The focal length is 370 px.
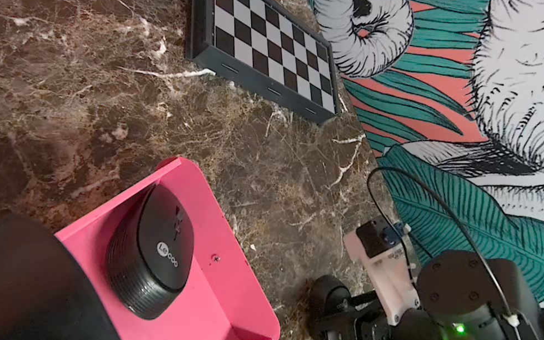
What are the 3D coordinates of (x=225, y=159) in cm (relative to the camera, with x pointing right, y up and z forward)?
(-5.2, 1.2, 41.8)

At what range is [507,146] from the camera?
64.4cm

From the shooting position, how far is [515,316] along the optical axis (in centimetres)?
23.8

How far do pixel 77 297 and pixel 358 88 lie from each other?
2.385 ft

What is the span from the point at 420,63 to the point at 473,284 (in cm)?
51.4

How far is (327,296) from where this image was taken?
445mm

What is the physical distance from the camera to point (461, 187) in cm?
71.1

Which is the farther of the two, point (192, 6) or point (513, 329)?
point (192, 6)

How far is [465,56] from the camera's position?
63.5 centimetres

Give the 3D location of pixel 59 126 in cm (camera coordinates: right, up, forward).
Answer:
(-17.1, 3.3, 29.7)

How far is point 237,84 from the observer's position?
462 mm

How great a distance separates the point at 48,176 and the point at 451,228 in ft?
2.320

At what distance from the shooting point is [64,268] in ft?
0.352

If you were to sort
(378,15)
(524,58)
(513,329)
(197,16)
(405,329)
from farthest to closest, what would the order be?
(378,15) → (524,58) → (197,16) → (405,329) → (513,329)

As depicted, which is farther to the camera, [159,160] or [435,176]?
[435,176]

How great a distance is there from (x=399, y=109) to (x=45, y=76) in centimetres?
61.4

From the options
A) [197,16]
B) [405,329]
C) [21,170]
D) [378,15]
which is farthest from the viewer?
[378,15]

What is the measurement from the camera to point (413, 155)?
2.444 ft

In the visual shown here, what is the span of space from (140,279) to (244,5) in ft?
1.108

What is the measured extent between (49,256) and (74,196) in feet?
0.679

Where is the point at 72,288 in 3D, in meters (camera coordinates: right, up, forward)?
(-0.056, -0.031, 0.106)

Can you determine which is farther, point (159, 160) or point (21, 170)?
point (159, 160)

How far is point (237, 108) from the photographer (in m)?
0.453
